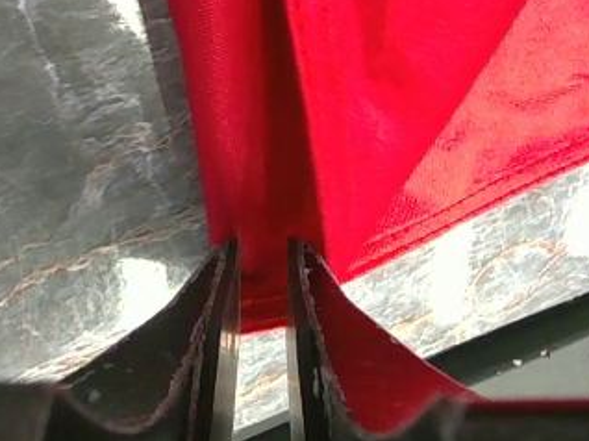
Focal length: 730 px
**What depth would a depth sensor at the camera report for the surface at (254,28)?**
Approx. 12.1 cm.

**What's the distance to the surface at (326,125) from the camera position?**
Approx. 14.1 cm.

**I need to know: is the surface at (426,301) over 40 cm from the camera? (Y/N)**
N.

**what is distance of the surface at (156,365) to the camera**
Approx. 8.6 cm.

